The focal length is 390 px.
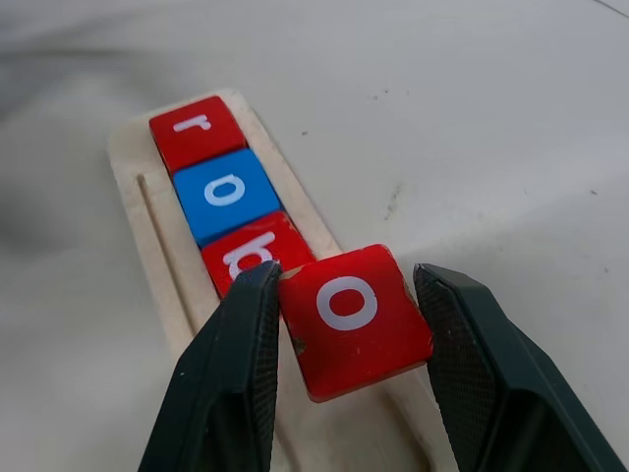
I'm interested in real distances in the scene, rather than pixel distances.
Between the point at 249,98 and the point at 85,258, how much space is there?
9.7 cm

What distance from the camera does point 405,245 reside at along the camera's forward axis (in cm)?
13.8

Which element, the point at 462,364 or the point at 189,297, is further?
the point at 189,297

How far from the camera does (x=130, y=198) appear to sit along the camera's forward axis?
15.0cm

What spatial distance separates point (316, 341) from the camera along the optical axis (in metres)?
0.086

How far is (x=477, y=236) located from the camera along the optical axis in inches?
5.50

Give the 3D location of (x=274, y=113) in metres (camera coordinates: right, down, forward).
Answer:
(-0.015, -0.054, 0.174)

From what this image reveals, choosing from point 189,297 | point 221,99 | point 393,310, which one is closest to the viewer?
point 393,310

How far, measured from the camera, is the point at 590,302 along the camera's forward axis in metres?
0.124

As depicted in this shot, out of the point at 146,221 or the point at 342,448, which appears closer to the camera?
the point at 342,448

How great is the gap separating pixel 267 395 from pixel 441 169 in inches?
4.65

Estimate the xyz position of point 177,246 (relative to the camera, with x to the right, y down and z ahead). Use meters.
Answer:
(-0.046, 0.004, 0.139)

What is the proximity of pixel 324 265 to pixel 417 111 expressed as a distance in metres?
0.110

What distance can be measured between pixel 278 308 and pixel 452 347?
4.0 cm

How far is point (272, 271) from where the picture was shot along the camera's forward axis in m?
0.092

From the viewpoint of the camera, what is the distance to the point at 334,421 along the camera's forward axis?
0.107 meters

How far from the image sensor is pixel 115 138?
0.548 feet

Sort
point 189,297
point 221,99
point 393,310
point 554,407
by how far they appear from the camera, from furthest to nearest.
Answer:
point 221,99 > point 189,297 > point 393,310 > point 554,407

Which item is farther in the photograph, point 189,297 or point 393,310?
point 189,297

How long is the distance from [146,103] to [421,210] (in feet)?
0.427

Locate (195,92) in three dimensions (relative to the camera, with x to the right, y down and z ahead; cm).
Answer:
(-5.2, -6.5, 18.0)

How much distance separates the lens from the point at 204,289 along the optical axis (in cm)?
12.9
